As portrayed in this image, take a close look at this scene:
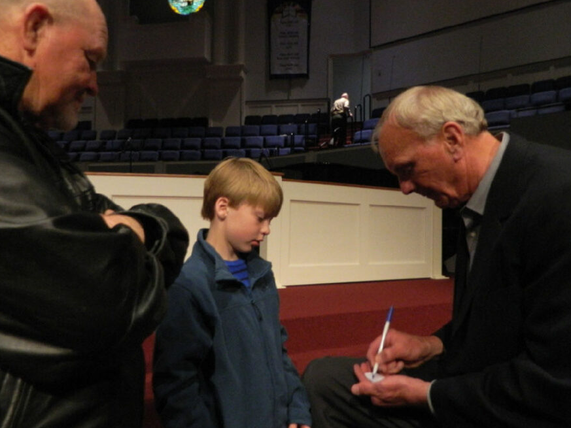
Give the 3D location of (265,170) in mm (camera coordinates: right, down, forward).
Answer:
(-70, -151, 1741)

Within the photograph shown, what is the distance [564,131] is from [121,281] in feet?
18.3

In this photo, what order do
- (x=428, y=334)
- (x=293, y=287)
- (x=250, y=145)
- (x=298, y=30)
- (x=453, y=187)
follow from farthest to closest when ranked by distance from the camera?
(x=298, y=30)
(x=250, y=145)
(x=293, y=287)
(x=428, y=334)
(x=453, y=187)

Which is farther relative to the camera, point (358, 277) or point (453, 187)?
point (358, 277)

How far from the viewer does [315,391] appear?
1536mm

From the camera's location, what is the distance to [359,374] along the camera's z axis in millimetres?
1447

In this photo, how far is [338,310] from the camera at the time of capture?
10.1 ft

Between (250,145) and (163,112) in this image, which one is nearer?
(250,145)

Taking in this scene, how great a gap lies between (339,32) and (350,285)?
362 inches

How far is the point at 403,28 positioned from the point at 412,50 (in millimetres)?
548

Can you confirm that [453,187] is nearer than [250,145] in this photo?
Yes

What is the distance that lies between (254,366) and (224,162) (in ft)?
2.12

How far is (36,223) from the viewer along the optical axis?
25.2 inches

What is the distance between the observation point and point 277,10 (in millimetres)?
12423

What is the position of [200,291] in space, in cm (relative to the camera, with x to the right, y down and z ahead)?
(-23, 21, 138)

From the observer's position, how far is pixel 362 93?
42.5ft

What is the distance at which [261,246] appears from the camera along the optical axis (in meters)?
4.07

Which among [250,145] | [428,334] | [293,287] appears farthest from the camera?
[250,145]

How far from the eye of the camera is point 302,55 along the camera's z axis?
40.6 ft

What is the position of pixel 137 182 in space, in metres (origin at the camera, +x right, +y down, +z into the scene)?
(-1.10, -0.23, 3.75)

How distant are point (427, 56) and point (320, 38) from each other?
2.85 m

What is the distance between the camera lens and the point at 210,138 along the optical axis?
402 inches

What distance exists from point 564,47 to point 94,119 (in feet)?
34.5
